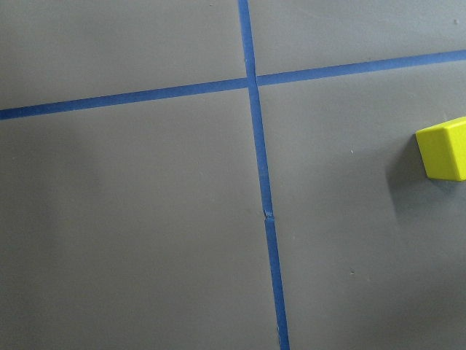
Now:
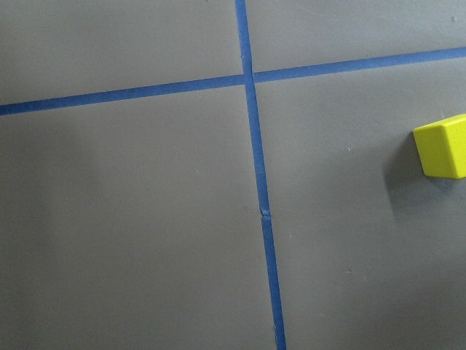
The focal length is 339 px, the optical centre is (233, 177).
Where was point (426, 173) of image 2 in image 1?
[429, 175]
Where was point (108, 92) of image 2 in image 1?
[113, 95]
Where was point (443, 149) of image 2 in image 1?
[445, 152]
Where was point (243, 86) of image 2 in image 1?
[246, 89]
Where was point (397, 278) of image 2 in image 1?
[400, 280]
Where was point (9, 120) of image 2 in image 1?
[16, 124]
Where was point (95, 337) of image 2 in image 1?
[100, 338]
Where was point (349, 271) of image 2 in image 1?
[352, 273]
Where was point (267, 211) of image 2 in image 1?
[270, 213]
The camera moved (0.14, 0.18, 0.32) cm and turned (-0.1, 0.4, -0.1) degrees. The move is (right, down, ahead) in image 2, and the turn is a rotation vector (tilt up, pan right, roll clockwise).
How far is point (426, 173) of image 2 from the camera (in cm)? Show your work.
In image 1: (429, 175)
Lens distortion: small
Without the rotation = (429, 175) rotated by (0.1, -0.4, 0.1) degrees = (426, 175)
Shift in y = 175 - 173 = 2 px, too small to triangulate
Estimated depth ~ 33.0 cm
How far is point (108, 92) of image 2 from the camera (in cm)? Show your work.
In image 1: (113, 95)
Lens distortion: small
Without the rotation = (113, 95) rotated by (0.1, -0.4, 0.1) degrees = (110, 94)
Shift in x = 110 - 108 = 2 px, too small to triangulate
Estimated depth ~ 32.8 cm
